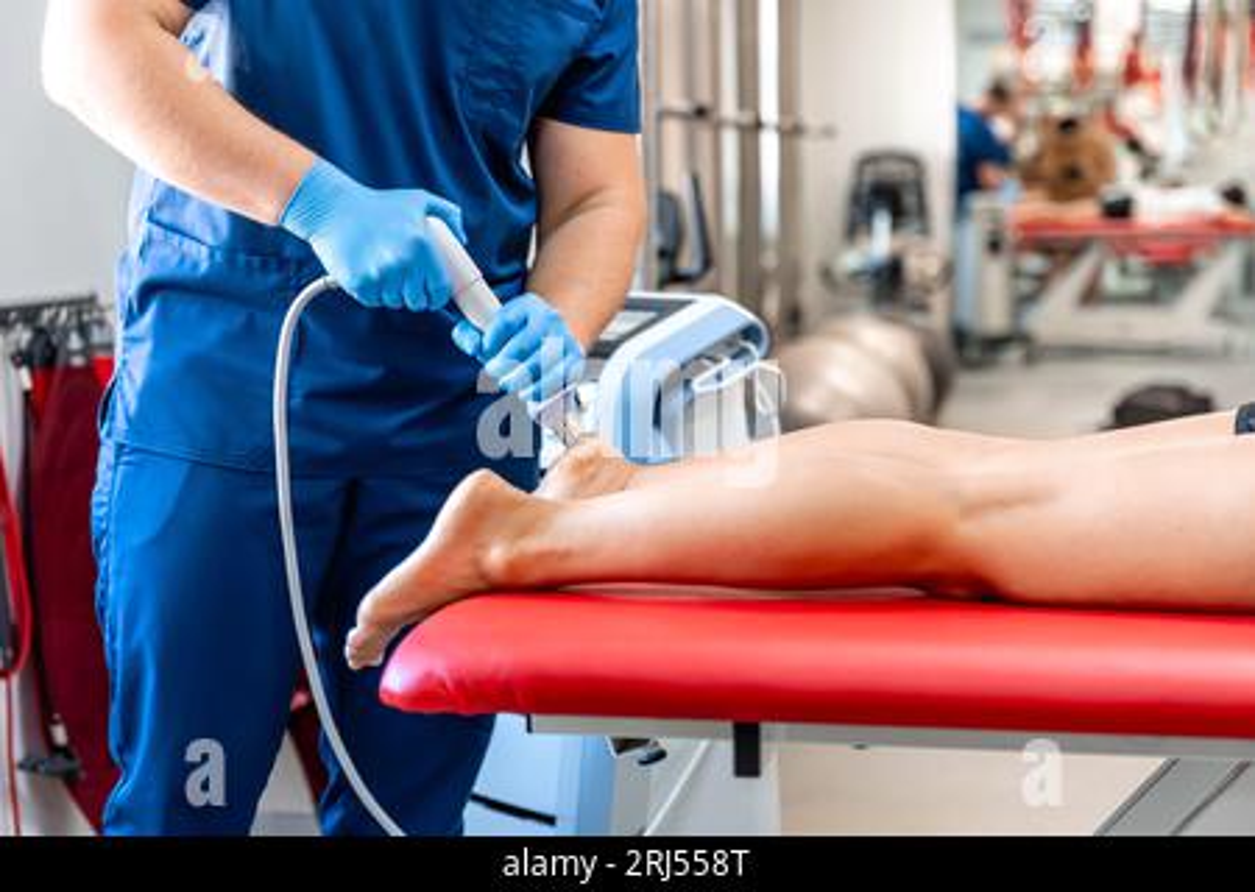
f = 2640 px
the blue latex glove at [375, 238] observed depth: 2.49 meters
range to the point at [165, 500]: 2.70 meters
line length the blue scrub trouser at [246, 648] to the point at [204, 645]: 0.04 meters
